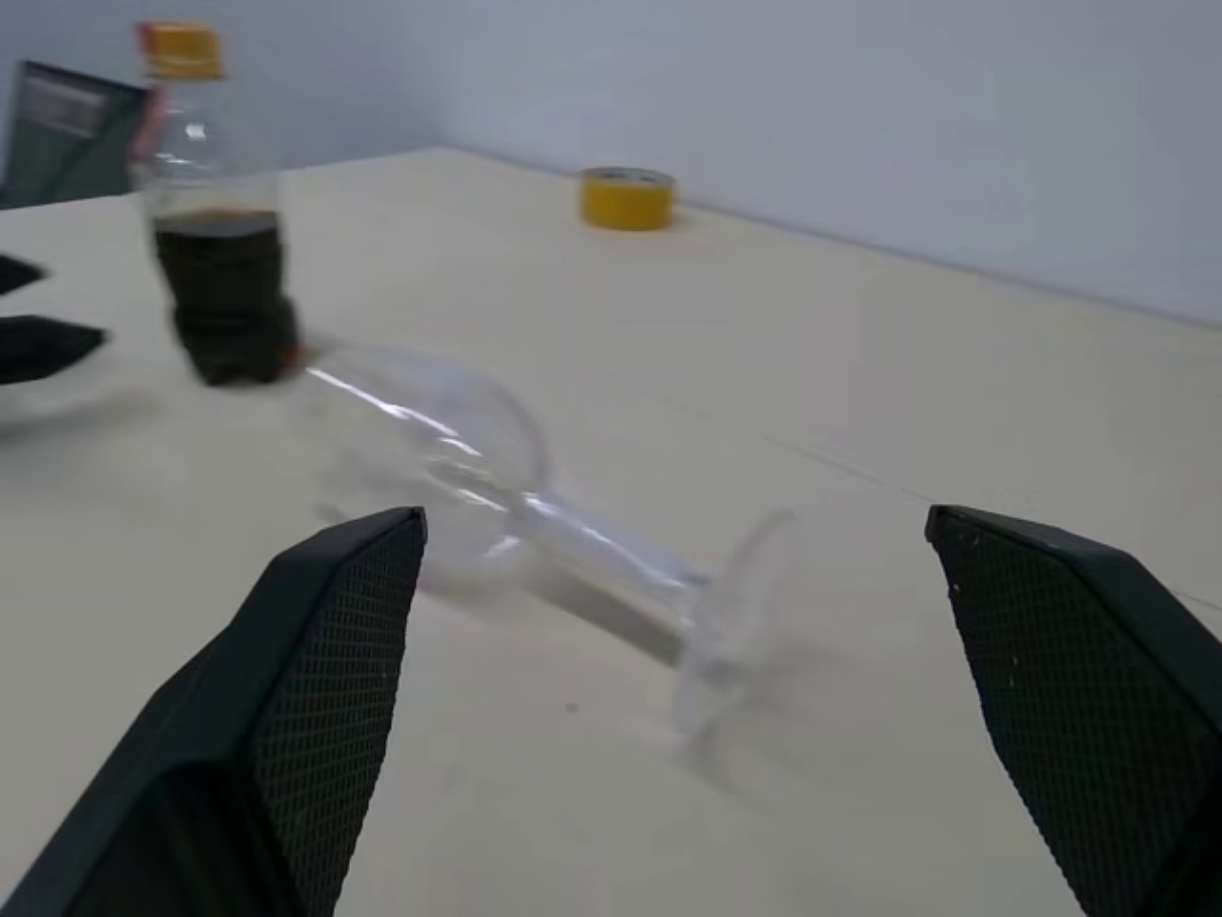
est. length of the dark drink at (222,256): 86 millimeters.
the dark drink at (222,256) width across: 49 millimeters.
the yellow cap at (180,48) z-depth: 312 millimeters.
